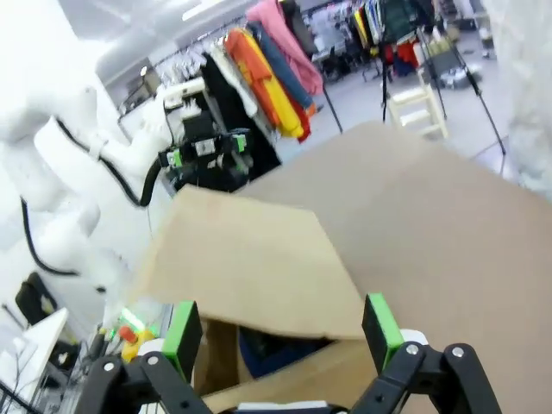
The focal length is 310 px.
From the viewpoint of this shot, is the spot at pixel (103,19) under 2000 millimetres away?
no

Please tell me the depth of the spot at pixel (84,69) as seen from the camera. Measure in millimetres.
approximately 1443 millimetres

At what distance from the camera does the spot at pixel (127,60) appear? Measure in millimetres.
approximately 4796 millimetres

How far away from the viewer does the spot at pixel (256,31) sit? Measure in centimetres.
approximately 159.9 centimetres

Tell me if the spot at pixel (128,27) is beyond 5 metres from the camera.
no

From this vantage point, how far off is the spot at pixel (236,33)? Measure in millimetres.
approximately 1579 millimetres

